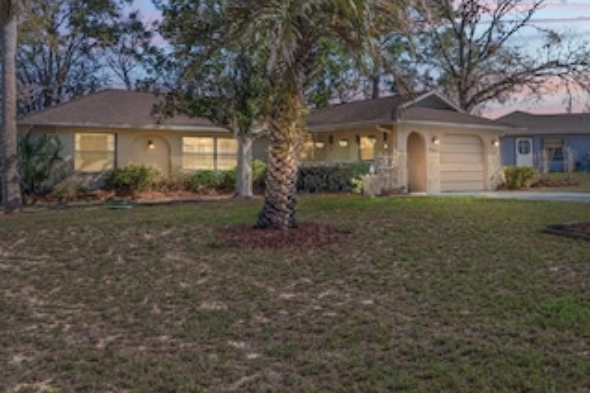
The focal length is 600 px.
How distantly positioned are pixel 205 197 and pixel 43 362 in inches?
676

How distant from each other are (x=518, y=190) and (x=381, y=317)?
19.2m

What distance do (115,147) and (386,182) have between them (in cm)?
1059

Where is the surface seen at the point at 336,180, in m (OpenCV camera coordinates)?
(1.51, -0.57, 21.24)

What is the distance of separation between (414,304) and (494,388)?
2276mm

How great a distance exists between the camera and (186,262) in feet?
29.7

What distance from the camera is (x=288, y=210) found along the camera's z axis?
10964 millimetres

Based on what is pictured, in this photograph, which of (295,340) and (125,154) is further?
(125,154)

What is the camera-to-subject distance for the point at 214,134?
25.2 meters

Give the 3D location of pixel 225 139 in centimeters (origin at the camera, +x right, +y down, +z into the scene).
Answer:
(-289, -241, 2569)

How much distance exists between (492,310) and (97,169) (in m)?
19.5

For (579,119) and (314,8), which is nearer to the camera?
(314,8)

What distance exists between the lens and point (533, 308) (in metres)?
6.43

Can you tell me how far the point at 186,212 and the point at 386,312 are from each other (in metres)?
9.00

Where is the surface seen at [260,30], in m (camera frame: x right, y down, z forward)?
(-0.52, -2.61, 9.44)

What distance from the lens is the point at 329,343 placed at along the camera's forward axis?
5.70 m

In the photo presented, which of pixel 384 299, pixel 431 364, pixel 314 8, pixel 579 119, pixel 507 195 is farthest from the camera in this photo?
pixel 579 119

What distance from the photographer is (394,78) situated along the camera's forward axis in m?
10.7

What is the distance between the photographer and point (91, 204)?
19.5 m

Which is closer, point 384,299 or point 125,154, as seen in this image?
point 384,299

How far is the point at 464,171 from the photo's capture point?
2320cm

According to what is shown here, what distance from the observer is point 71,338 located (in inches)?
243

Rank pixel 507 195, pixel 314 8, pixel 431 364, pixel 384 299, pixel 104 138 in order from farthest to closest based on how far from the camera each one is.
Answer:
1. pixel 104 138
2. pixel 507 195
3. pixel 314 8
4. pixel 384 299
5. pixel 431 364
